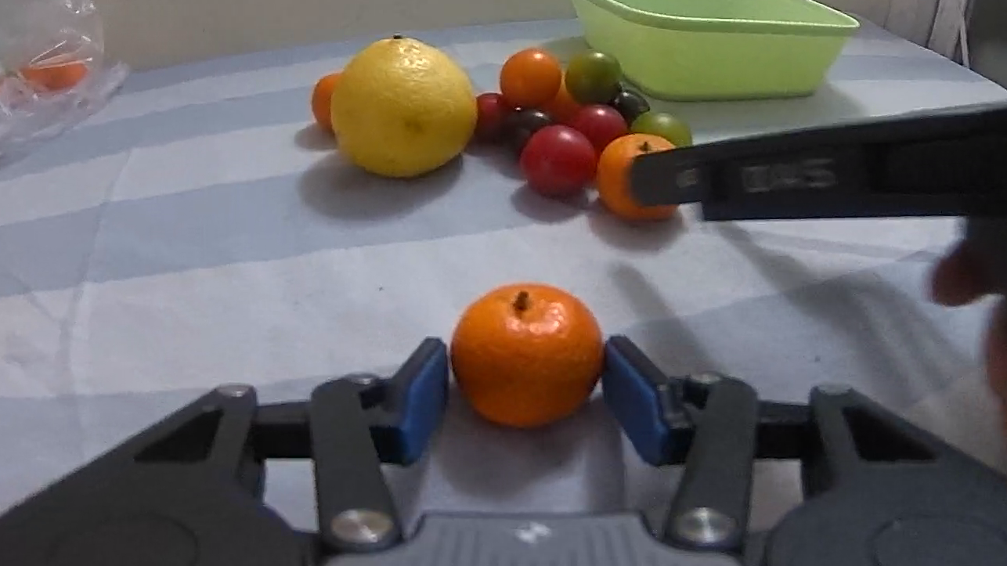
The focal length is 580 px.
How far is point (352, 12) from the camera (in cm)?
46.0
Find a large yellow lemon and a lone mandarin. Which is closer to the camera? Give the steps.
Large yellow lemon: pixel (402, 105), depth ≈ 22.9 cm
Lone mandarin: pixel (527, 355), depth ≈ 13.4 cm
Depths: 13.4 < 22.9
Closer: lone mandarin
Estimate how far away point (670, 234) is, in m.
0.231
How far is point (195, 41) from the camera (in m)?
0.421
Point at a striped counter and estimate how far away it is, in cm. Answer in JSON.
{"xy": [128, 226], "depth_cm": 22.4}
